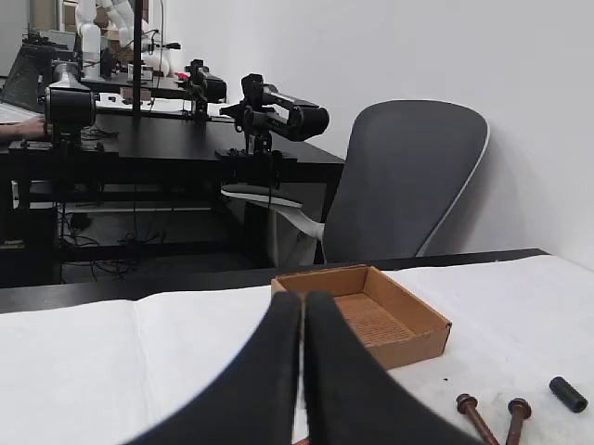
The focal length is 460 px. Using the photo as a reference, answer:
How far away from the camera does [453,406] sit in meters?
0.438

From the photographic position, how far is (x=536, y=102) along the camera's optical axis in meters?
0.916

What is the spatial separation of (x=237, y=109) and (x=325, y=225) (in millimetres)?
473

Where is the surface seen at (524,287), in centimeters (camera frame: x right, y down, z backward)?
(35.4, 13.3, -72.1)

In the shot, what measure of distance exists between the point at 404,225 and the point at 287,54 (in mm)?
1208

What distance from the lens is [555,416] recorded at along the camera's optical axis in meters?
0.441

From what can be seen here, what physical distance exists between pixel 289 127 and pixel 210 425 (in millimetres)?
1185

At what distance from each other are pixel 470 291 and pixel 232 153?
0.904m

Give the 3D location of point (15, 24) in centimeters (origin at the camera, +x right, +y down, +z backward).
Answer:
(-234.7, -148.3, -384.0)

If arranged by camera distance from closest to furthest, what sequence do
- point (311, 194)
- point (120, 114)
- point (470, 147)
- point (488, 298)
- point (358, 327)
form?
point (358, 327)
point (488, 298)
point (470, 147)
point (311, 194)
point (120, 114)

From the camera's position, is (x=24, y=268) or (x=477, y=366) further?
(x=24, y=268)

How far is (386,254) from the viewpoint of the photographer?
1122 millimetres

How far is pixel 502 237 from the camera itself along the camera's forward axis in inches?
39.39

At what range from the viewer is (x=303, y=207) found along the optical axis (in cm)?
150.8

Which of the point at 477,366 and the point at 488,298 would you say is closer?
the point at 477,366

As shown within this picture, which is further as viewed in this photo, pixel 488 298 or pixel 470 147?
pixel 470 147

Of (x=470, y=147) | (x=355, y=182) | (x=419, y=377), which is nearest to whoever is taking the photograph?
(x=419, y=377)

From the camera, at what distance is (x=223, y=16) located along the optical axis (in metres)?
2.881

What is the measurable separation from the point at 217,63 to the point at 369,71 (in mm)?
1880

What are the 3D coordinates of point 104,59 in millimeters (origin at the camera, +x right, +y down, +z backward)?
(-1158, -857, -2769)

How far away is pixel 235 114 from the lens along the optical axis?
58.56 inches

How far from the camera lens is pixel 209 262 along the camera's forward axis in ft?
7.229

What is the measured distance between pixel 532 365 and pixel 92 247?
6.308 feet
